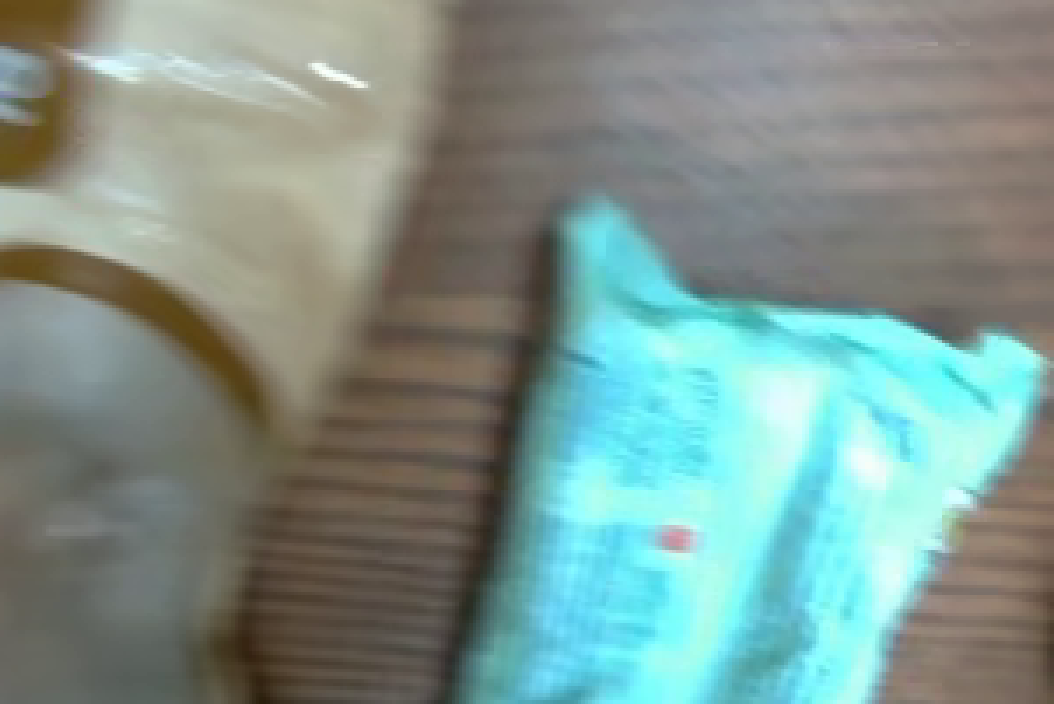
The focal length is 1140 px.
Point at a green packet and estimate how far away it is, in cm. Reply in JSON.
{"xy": [765, 446], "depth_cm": 17.1}
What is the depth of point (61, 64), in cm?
15.1
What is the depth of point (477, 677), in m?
0.19
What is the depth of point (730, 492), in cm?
17.4
